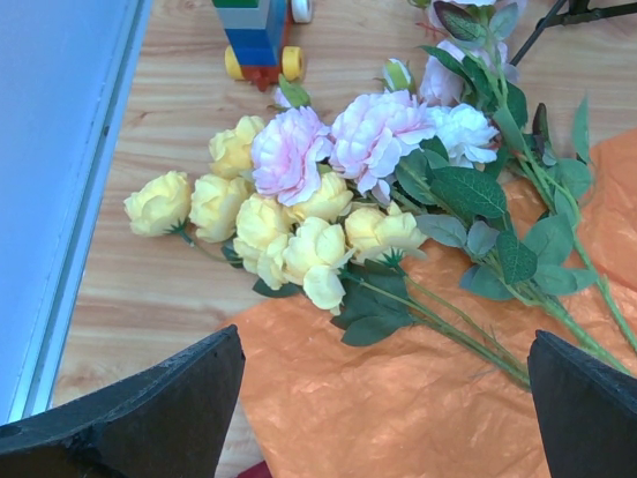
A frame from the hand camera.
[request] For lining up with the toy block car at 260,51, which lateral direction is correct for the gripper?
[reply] left
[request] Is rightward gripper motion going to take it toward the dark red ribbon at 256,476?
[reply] no
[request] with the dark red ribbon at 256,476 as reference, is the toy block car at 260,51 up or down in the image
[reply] up
